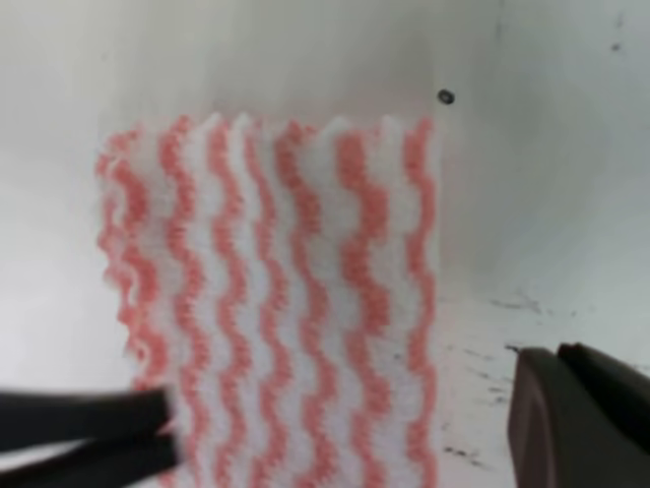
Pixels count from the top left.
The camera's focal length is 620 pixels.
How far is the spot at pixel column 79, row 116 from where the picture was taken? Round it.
7 inches

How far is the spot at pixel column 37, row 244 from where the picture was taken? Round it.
8 inches

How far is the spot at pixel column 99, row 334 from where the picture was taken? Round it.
8 inches

